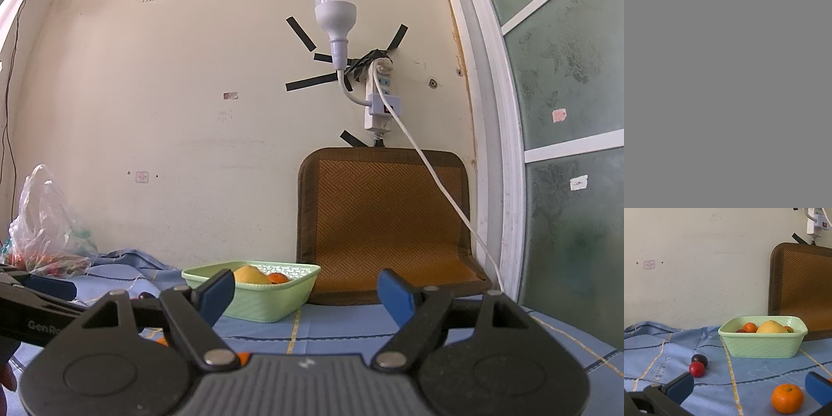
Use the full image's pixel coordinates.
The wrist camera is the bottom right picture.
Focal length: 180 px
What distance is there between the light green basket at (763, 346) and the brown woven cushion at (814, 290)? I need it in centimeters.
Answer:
around 33.0 centimeters
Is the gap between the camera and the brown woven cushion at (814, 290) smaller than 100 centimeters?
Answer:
yes
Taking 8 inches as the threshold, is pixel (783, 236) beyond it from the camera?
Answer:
yes
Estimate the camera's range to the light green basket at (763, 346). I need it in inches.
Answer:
around 12.2 inches
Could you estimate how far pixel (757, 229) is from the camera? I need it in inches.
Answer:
around 19.1 inches
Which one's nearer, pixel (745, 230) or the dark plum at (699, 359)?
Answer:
the dark plum at (699, 359)
